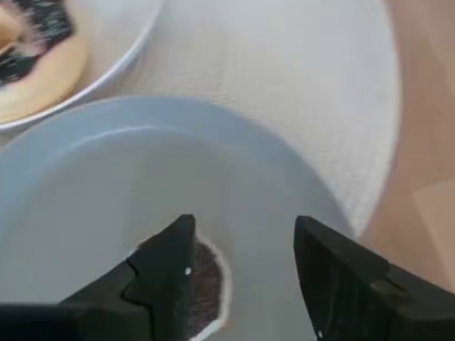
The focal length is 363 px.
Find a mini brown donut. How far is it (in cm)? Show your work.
Location: (207, 290)
Opposite edges: (207, 336), (215, 245)
Size in pixels = √((215 - 207)² + (336 - 245)²) = 91 px
Actual size ≈ 4.2 cm
Distance from the camera = focal length · actual size / size in pixels = 363 · 4.2 / 91 = 16.8 cm
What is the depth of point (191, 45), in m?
0.210
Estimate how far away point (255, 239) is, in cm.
18.0
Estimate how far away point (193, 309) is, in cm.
15.3
